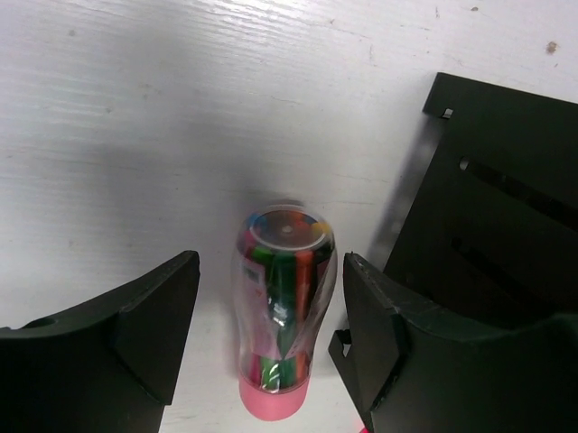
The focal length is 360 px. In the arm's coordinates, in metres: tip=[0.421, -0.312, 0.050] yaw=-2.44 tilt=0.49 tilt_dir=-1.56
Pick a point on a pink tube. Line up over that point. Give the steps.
Pink tube: at (282, 308)
Spot straight below the gripper: (269, 259)
Offset right in the image ≈ 0.003 m
Offset up in the image ≈ -0.021 m
Image right, in the arm's axes = (cos(yaw), sin(yaw)) = (cos(-2.44), sin(-2.44)) = (-0.764, -0.645)
Image up, in the arm's axes = (-sin(yaw), cos(yaw)) = (0.645, -0.764)
Move = offset right × image right + offset up × image up = 0.003 × (-0.764, -0.645) + (-0.021) × (0.645, -0.764) = (-0.016, 0.014) m
New position = tip + move = (0.421, -0.312) + (-0.016, 0.014) = (0.405, -0.298) m
Distance to move = √((-0.016)² + 0.014²) = 0.021 m
Already lined up (within 0.02 m)? 0.021 ≥ 0.02, so no
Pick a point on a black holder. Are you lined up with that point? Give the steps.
Black holder: at (506, 207)
Spot straight below the gripper: (269, 259)
Offset right in the image ≈ 0.084 m
Offset up in the image ≈ 0.026 m
Image right, in the arm's axes = (cos(yaw), sin(yaw)) = (cos(-2.44), sin(-2.44)) = (-0.764, -0.645)
Image up, in the arm's axes = (-sin(yaw), cos(yaw)) = (0.645, -0.764)
Move = offset right × image right + offset up × image up = 0.084 × (-0.764, -0.645) + 0.026 × (0.645, -0.764) = (-0.047, -0.074) m
New position = tip + move = (0.421, -0.312) + (-0.047, -0.074) = (0.374, -0.386) m
Distance to move = √((-0.047)² + (-0.074)²) = 0.088 m
Lined up (within 0.02 m)? 0.088 ≥ 0.02, so no
